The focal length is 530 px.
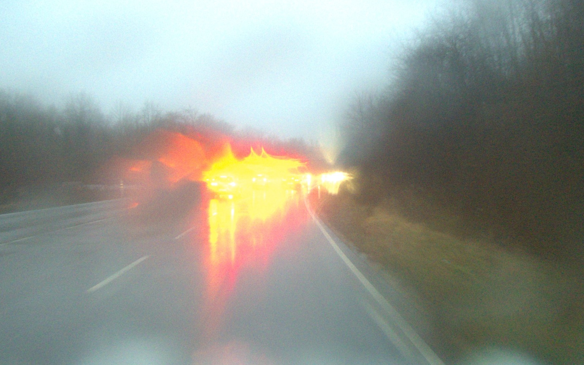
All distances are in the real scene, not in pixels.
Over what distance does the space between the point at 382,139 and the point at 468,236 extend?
16460 mm

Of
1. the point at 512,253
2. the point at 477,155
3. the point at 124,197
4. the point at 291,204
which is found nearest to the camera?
the point at 512,253

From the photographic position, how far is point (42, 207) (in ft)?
80.9

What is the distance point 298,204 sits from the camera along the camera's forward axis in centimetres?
4716

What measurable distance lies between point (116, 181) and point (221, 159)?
40.0 m

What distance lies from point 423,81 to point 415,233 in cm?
1203

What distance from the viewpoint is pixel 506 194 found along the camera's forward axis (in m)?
15.5

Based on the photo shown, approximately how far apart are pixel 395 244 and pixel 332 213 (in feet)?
35.9

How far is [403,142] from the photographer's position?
29.7 metres

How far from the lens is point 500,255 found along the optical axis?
1256 centimetres

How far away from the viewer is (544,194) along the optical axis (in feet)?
43.1

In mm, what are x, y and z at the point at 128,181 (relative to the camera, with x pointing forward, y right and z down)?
(35179, -10854, -94)

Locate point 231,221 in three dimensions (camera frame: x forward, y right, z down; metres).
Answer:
(35.15, -4.01, 2.45)

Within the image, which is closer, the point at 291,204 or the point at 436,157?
the point at 436,157

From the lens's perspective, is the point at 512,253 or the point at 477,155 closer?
the point at 512,253

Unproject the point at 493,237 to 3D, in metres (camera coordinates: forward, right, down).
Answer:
(15.87, 5.99, 1.54)

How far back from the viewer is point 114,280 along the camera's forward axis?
7.99 metres

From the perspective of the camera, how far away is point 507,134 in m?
16.7

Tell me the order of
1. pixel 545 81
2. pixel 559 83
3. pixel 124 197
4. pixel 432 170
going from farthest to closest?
pixel 124 197, pixel 432 170, pixel 545 81, pixel 559 83

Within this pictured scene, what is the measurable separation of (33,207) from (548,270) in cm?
2147

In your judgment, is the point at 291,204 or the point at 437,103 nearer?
the point at 437,103

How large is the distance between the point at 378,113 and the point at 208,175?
45.1 metres

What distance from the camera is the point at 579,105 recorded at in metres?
11.3
